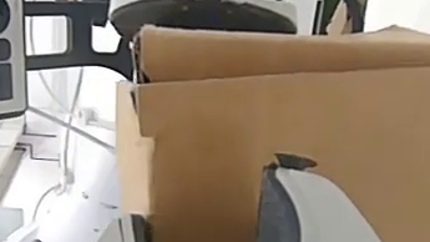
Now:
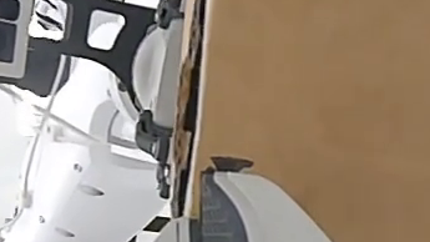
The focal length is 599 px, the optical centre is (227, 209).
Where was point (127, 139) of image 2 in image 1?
hidden
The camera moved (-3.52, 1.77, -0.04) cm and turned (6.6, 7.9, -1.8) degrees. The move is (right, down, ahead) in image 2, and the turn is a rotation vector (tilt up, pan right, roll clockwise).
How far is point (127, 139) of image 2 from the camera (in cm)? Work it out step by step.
In image 1: hidden, so can't triangulate
Depth ≈ 39.3 cm
